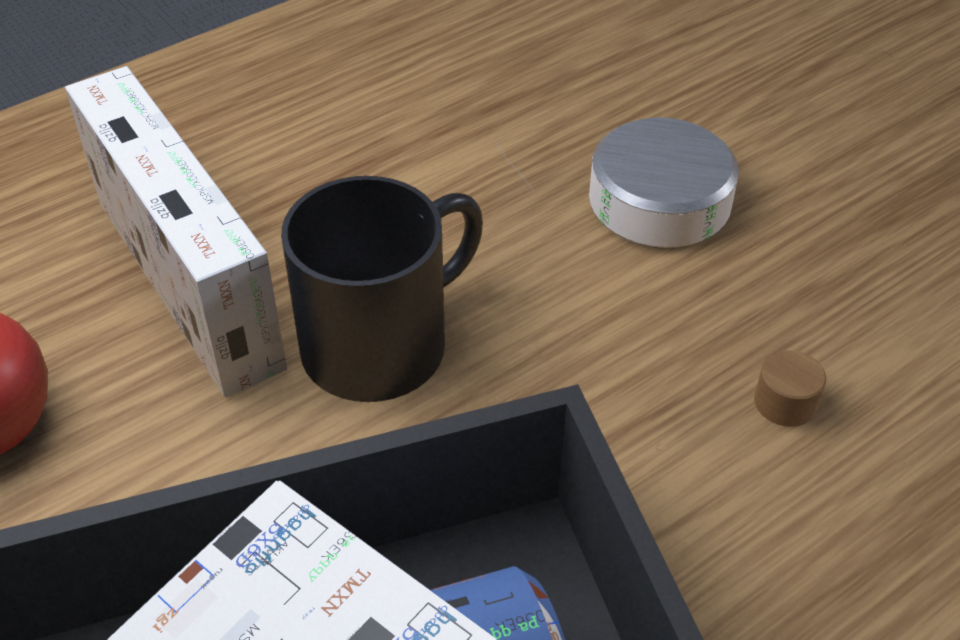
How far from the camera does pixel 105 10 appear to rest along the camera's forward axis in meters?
2.34

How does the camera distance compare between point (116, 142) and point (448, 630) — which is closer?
point (448, 630)

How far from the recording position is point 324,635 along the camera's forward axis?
0.41 metres

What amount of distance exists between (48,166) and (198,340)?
206 mm

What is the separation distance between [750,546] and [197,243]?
29.9cm

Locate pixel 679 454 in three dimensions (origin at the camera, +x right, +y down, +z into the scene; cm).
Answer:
(9.9, 6.7, 60.5)

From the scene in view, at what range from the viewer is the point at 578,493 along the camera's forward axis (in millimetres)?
546

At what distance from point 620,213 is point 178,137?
0.813 feet

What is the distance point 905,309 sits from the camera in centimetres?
67.3

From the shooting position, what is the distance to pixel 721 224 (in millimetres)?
706

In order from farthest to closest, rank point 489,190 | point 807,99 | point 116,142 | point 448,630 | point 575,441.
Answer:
point 807,99, point 489,190, point 116,142, point 575,441, point 448,630

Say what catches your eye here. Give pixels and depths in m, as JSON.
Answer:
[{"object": "mug", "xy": [377, 316], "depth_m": 0.580}, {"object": "cylinder", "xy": [789, 388], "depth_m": 0.602}]

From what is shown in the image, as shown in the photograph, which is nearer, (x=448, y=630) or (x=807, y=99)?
(x=448, y=630)

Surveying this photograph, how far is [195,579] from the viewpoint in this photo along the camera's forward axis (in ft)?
1.47

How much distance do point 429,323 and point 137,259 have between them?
0.628ft

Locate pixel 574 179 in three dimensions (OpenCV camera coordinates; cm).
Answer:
(5.8, -8.6, 74.6)

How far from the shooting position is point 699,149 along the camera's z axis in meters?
0.71

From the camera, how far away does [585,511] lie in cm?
54.1
